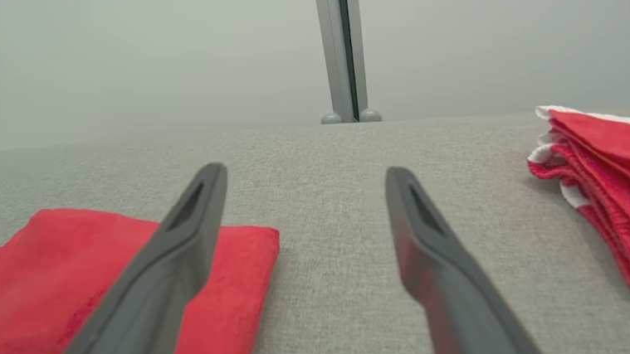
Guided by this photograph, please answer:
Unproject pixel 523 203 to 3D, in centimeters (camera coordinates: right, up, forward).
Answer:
(14.1, -1.8, 27.8)

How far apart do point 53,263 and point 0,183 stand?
29.6 cm

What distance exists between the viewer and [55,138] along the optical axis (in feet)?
2.99

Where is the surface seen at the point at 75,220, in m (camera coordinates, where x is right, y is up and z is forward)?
(-0.146, -0.026, 0.247)

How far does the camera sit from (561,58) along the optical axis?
626mm

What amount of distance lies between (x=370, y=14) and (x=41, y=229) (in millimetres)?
558

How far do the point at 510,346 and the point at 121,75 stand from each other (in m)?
0.86

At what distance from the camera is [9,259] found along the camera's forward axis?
0.25 m

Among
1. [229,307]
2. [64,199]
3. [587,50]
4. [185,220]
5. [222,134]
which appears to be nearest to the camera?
[185,220]

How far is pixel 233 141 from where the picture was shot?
0.44m

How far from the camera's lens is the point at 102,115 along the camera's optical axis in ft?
2.79

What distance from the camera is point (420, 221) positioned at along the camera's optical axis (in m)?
0.09

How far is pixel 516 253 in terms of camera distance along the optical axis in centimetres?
24.2

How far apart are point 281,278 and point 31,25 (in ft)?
2.67

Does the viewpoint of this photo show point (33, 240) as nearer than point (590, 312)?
No

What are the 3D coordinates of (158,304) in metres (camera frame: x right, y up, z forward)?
(-0.026, -0.021, 0.068)

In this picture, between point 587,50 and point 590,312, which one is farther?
point 587,50

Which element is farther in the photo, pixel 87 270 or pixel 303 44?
pixel 303 44

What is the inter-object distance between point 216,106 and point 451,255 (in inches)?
29.70

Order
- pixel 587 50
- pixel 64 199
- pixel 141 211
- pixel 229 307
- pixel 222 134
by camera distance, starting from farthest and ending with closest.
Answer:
pixel 587 50 > pixel 222 134 > pixel 64 199 > pixel 141 211 > pixel 229 307

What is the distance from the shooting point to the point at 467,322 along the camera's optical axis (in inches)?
2.70

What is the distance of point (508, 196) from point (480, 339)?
0.25 meters

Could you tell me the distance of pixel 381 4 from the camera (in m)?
0.63
